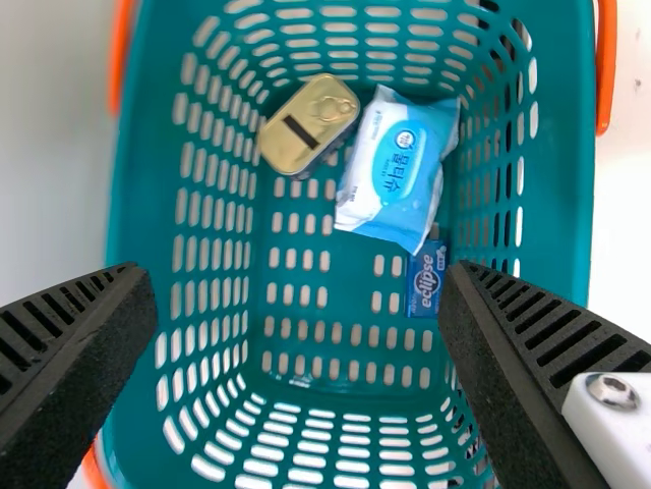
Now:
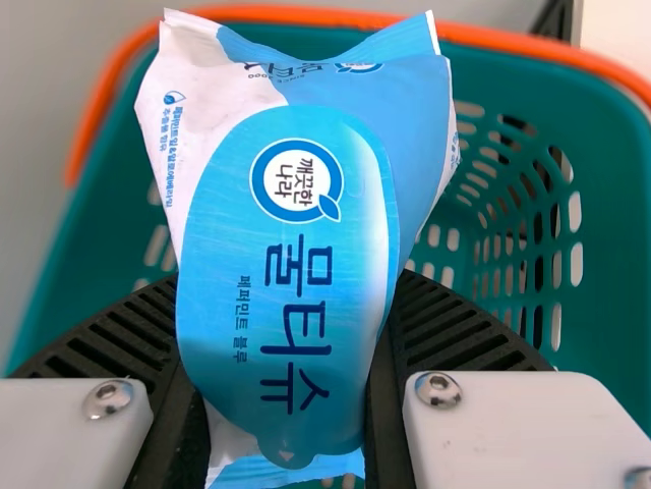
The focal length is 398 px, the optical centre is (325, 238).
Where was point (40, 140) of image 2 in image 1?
[64, 81]
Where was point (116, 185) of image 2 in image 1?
[150, 103]
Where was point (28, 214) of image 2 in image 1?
[74, 148]
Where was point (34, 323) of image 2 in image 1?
[117, 216]
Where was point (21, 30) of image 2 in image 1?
out of view
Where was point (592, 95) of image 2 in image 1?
out of view
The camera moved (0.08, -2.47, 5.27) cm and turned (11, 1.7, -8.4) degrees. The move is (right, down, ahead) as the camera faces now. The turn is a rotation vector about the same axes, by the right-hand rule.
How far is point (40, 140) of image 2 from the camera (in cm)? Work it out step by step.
Match in image 1: (64, 81)
Lens distortion: small
Without the rotation = (64, 81) rotated by (-11, -1.7, 8.4) degrees = (83, 127)
Shift in x = 83 - 40 = 43 px
Pixels from centre = 83 - 325 = -242 px
Depth = (focal length * move right - pixels from centre * move ahead) / shift = (398 * 0.08 - (-242) * 5.27) / 43 = (31.84 - (-1275.34)) / 43 = 1307.18 / 43 = 30.4 cm
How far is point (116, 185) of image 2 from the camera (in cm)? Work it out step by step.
Match in image 1: (150, 103)
Lens distortion: small
Without the rotation = (150, 103) rotated by (-11, -1.7, 8.4) degrees = (160, 159)
Shift in x = 160 - 116 = 44 px
Pixels from centre = 160 - 325 = -165 px
Depth = (focal length * move right - pixels from centre * move ahead) / shift = (398 * 0.08 - (-165) * 5.27) / 44 = (31.84 - (-869.55)) / 44 = 901.39 / 44 = 20.5 cm
